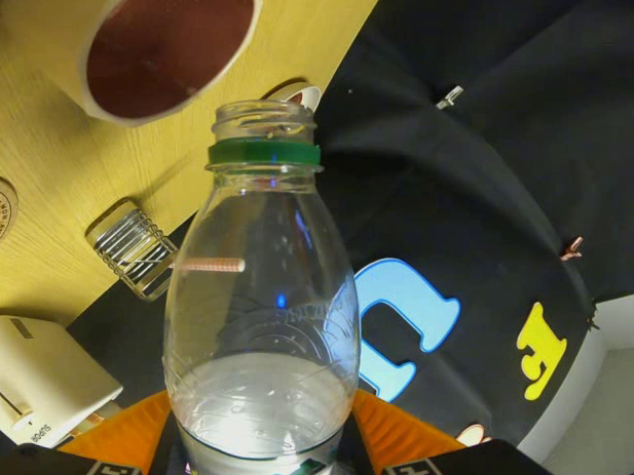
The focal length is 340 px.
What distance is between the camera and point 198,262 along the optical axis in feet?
0.283

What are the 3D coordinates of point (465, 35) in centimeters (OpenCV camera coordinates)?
(45.7, -65.6, 72.4)

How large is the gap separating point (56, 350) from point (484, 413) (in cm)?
106.6

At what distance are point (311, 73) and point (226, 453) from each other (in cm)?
57.8

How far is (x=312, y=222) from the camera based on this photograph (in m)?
0.093

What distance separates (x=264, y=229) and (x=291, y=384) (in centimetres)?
4.9

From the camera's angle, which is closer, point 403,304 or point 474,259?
point 403,304

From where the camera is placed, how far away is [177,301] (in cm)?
8.8

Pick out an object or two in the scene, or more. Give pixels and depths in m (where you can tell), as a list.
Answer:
- small glass (133, 248)
- white box (30, 377): 0.205 m

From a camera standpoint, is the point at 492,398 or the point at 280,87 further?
the point at 492,398

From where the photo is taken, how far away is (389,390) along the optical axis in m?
0.690

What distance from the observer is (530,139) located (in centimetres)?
88.7

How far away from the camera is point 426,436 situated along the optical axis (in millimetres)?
86

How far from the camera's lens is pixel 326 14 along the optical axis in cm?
35.9

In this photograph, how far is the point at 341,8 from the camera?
369 mm

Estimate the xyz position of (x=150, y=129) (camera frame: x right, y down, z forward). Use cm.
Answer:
(-16.3, -12.7, 29.3)

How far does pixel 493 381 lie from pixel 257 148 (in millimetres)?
1057

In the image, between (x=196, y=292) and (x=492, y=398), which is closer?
(x=196, y=292)
